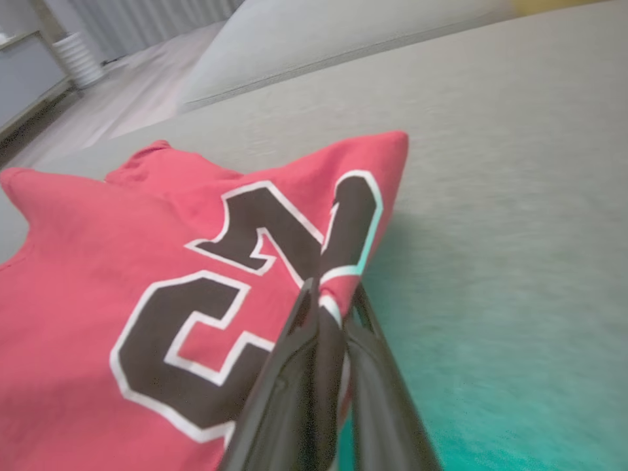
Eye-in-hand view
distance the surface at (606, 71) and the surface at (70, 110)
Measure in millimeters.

3052 millimeters

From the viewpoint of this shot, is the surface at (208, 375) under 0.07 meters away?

Nope

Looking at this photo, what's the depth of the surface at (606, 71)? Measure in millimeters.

181 millimeters

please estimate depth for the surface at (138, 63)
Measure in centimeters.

285.3 centimeters

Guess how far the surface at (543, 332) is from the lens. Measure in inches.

3.7 inches

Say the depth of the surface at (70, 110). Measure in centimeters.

241.3 centimeters

